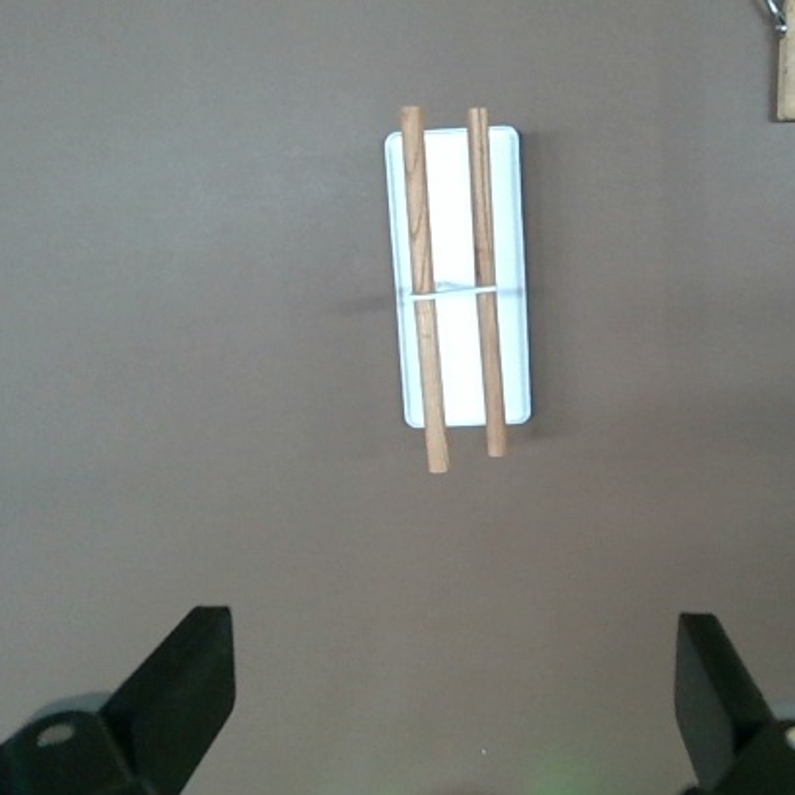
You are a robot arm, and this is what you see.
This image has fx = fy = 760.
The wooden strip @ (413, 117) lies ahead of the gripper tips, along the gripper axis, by 32.4 cm.
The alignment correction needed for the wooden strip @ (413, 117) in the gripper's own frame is 4.7 cm left and 19.2 cm up.
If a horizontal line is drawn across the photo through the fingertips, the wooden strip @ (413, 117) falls above it.
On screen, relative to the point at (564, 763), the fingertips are higher.
